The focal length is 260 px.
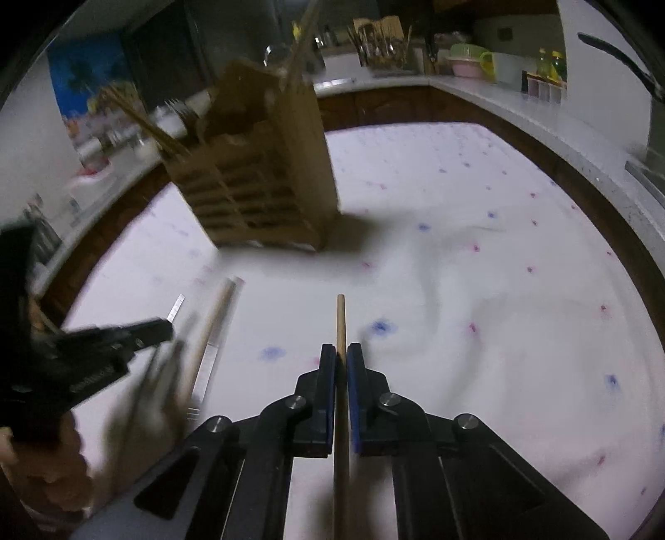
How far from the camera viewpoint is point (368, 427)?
0.212ft

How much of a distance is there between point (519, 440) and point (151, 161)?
60.28 inches

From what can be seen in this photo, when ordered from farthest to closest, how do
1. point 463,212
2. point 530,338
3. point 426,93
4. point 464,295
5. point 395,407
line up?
1. point 426,93
2. point 463,212
3. point 464,295
4. point 530,338
5. point 395,407

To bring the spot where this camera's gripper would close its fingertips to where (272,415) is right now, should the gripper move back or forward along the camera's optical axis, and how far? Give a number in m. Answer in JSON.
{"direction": "back", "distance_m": 0.064}

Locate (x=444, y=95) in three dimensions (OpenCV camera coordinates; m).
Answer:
(0.382, -0.674, 0.665)

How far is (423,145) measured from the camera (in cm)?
32.4

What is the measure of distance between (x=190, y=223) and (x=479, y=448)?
381 mm

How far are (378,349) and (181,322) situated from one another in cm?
16.6

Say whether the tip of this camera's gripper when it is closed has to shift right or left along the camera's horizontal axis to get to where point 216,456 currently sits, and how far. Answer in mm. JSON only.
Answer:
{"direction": "left", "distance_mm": 31}

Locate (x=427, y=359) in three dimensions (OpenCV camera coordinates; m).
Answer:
(0.050, 0.041, 0.130)

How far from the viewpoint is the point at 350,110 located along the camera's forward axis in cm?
93.0

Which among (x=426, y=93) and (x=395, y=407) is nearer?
(x=395, y=407)

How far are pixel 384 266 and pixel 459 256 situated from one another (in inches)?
2.25

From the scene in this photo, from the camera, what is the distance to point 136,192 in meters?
0.870

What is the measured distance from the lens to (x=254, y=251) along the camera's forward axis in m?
0.228

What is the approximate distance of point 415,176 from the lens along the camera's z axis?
0.259 meters

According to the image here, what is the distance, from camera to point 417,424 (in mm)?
61

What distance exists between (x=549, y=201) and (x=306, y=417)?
28.7 cm

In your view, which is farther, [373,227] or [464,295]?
[373,227]

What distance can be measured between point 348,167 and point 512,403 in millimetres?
311

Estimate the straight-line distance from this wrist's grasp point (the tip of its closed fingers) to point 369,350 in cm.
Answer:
2.2

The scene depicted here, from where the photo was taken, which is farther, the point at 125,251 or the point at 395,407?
the point at 125,251

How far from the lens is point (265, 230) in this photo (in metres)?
0.212

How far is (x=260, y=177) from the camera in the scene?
168mm

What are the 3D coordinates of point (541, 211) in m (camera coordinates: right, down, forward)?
(0.196, -0.070, 0.180)

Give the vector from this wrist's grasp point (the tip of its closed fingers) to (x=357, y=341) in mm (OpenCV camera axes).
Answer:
(11, -3, 19)

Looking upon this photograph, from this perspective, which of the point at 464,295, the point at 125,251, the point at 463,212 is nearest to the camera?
the point at 464,295
